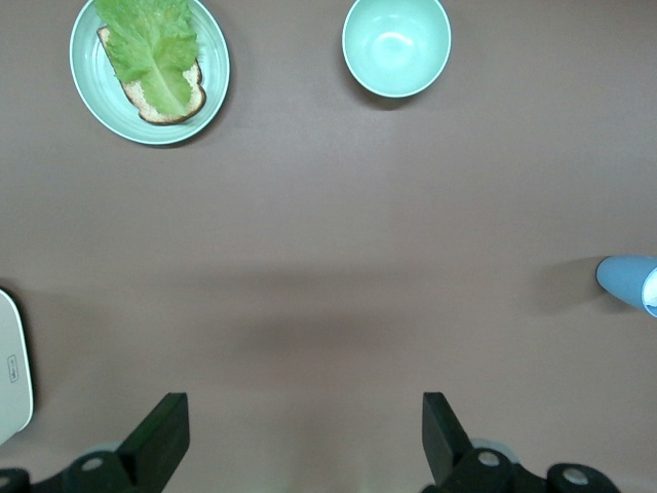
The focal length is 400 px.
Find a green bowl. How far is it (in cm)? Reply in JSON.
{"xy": [397, 46], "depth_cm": 53.3}
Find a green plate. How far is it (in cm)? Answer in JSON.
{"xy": [93, 98], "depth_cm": 52.0}
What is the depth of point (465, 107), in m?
0.560
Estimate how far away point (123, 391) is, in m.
0.608
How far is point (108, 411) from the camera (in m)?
0.612
